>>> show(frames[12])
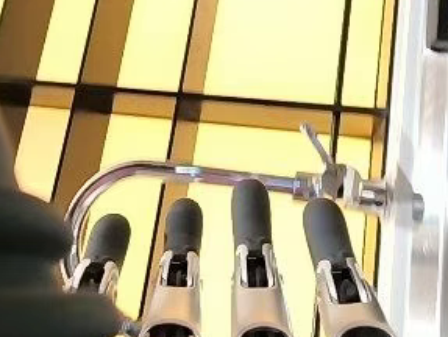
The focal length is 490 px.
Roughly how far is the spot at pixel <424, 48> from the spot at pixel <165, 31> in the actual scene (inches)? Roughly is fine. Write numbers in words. Fifteen inches
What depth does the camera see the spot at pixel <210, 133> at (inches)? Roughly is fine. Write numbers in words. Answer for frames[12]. Twenty-seven inches
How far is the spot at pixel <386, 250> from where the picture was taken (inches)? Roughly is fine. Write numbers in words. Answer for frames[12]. Twenty-one inches
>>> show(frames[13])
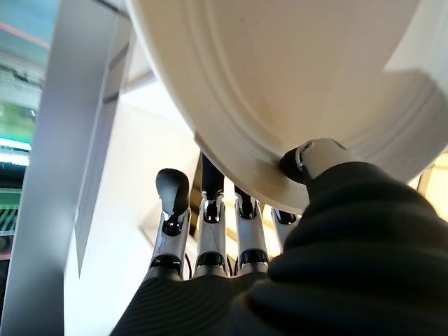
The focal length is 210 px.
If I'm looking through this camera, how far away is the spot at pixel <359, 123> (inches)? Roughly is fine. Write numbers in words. Five inches
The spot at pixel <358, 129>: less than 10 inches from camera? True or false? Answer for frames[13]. True
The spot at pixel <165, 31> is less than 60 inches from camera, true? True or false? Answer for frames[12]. True
